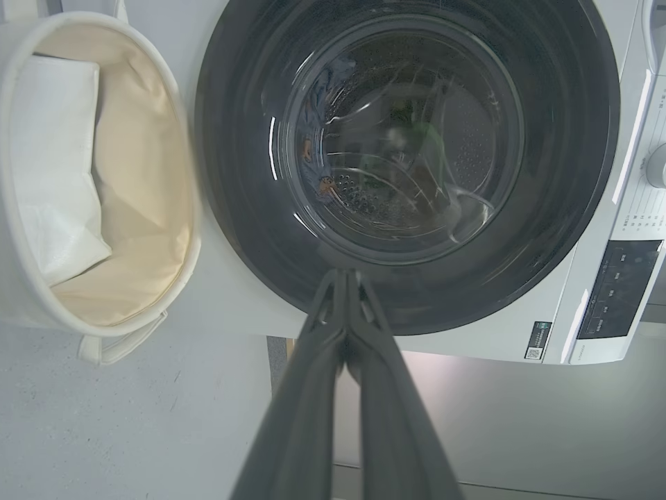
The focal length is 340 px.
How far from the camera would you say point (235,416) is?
115.7 centimeters.
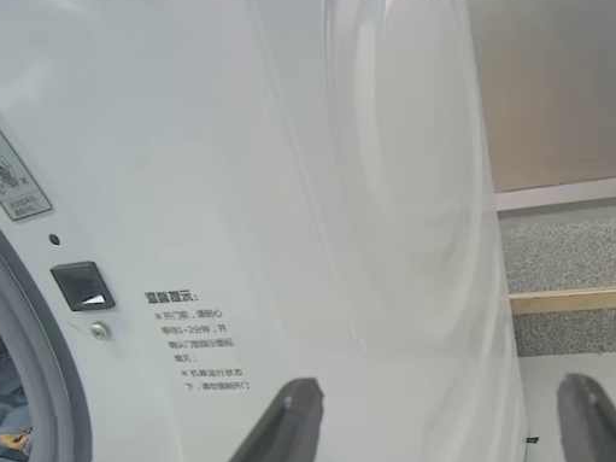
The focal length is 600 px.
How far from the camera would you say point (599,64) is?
95.7 centimeters.
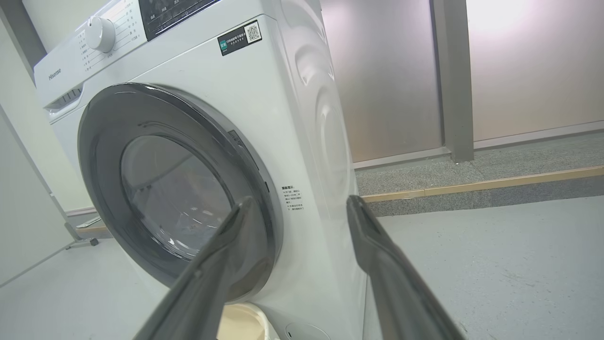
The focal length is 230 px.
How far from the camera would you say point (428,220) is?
94.4 centimeters.
